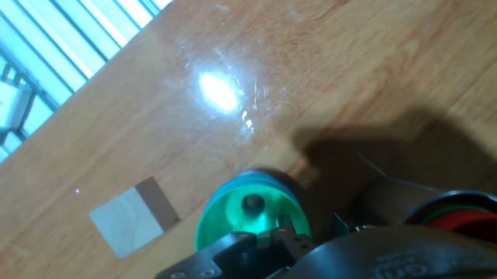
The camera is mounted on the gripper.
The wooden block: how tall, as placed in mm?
~51 millimetres
